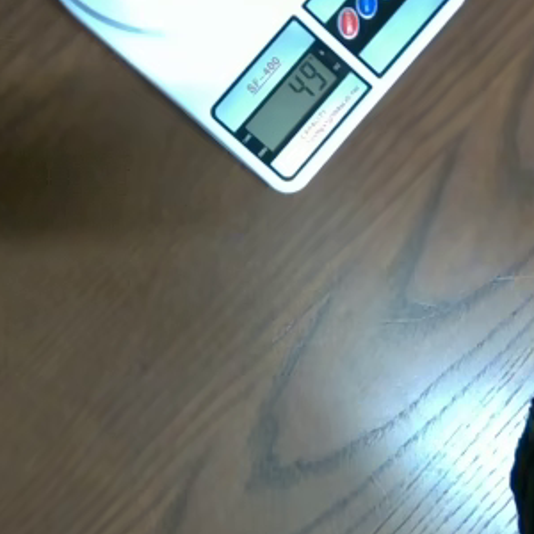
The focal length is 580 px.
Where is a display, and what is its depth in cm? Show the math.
Pixel: (308, 80)
Opposite edges: (258, 140), (322, 66)
Apparent size = sqrt((322 - 258)^2 + (140 - 66)^2) = 98 px
Actual size: about 5.1 cm
Distance = focal length * actual size / apparent size = 580 * 5.1 / 98 = 30.2 cm
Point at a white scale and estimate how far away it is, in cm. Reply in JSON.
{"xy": [276, 43], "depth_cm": 29.7}
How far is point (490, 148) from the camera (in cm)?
31.5
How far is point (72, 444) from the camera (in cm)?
30.8
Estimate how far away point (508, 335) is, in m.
0.310
